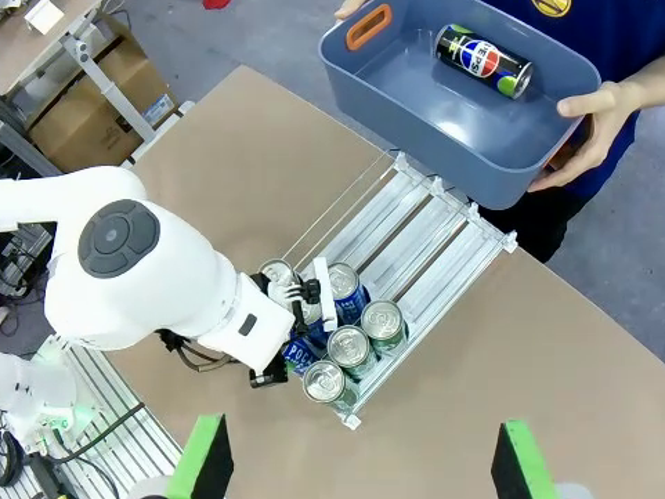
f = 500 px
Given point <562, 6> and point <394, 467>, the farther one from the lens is point <394, 467>.
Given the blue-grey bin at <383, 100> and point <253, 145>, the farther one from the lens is point <253, 145>.
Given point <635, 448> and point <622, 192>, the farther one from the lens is point <622, 192>.
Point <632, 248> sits 159 centimetres from the camera.
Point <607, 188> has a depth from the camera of 169 centimetres.
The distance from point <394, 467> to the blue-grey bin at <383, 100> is 49 centimetres.
